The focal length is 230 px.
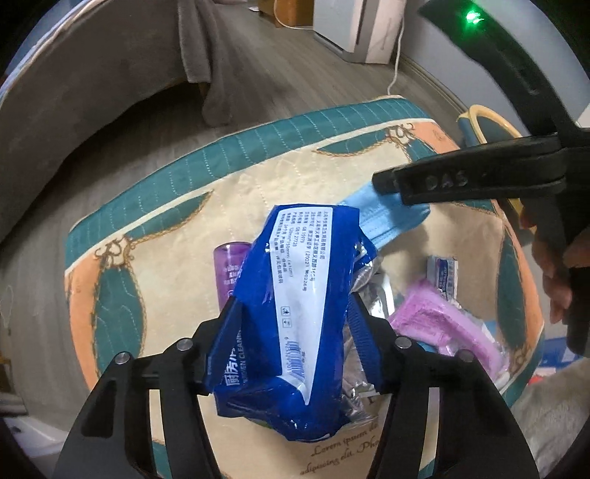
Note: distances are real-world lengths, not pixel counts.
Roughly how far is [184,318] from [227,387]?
7.9cm

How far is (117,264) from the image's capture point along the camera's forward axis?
0.162 meters

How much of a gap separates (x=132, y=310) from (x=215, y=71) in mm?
539

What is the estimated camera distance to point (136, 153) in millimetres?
505

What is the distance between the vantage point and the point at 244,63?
0.681 meters

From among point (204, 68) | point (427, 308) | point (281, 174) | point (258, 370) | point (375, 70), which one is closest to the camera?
point (258, 370)

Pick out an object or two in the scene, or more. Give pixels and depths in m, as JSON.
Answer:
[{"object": "purple tube", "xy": [230, 272], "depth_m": 0.144}, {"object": "blue wipes packet", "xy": [295, 294], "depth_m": 0.114}, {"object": "pink wrapper", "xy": [442, 324], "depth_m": 0.122}]

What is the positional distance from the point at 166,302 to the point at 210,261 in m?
0.052

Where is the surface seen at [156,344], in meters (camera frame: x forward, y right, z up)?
(0.147, -0.114, -0.083)

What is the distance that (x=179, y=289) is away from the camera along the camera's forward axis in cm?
16.4

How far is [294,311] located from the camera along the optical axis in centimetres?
11.2

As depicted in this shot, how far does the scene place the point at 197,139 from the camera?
516 mm

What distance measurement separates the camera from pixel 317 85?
24.27 inches

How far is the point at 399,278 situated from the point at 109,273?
0.260 meters

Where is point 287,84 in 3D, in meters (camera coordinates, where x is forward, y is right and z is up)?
(0.614, -0.025, 0.521)

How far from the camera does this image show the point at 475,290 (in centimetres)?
16.3

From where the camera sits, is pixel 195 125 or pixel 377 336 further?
pixel 195 125

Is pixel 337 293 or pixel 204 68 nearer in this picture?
pixel 337 293
